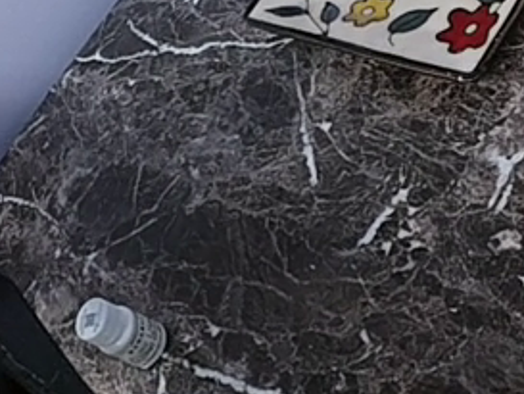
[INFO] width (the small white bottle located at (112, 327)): 0.027 meters
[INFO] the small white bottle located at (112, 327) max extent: 0.054 meters
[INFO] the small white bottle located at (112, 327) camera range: 0.352 meters
